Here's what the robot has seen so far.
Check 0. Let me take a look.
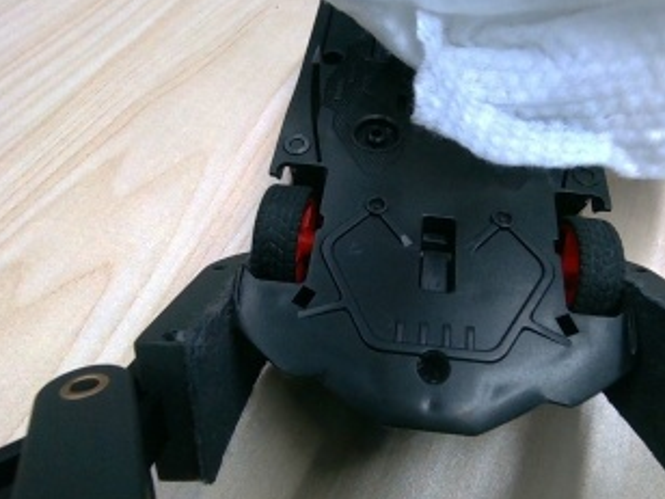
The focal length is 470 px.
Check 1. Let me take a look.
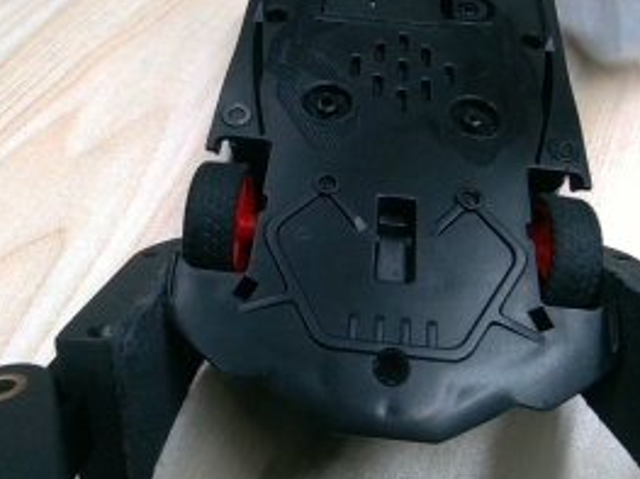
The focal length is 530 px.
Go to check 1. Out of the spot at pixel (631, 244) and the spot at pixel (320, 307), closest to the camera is the spot at pixel (320, 307).
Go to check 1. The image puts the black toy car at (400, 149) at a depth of 8.3 centimetres.
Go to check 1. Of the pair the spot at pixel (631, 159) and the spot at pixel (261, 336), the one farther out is the spot at pixel (631, 159).
